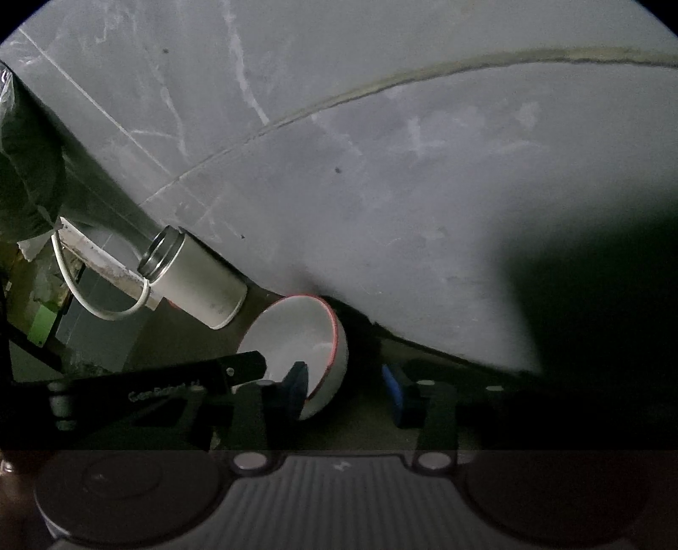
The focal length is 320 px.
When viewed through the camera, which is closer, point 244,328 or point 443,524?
point 443,524

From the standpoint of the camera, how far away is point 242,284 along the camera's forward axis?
1.050 ft

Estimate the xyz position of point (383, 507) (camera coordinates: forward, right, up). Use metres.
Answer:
(0.044, 0.007, -0.036)

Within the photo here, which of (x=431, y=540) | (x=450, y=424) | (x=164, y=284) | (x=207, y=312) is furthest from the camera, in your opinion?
(x=207, y=312)

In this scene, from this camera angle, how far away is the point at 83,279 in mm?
790

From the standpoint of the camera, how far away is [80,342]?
820 millimetres

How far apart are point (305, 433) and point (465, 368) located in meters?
0.102

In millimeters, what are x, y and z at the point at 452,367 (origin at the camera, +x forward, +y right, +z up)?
(152, 55, -38)

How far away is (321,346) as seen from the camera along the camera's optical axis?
194 millimetres

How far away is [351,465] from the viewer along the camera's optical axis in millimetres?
55

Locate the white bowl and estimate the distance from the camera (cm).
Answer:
(297, 339), 19.8 cm

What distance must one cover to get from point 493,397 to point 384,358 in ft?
0.336

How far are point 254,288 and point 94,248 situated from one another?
58.6 cm

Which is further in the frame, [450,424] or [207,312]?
[207,312]

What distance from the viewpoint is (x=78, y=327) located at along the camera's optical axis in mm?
809

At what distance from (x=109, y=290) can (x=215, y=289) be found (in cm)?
90.2

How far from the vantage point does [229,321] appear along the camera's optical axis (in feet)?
0.981

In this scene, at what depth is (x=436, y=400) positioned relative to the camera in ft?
0.261
